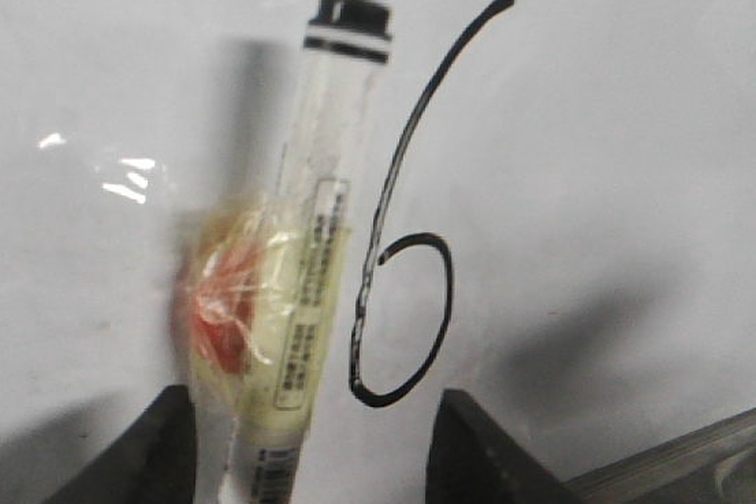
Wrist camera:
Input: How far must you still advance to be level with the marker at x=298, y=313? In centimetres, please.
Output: 1.0 centimetres.
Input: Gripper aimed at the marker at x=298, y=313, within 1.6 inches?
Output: Yep.
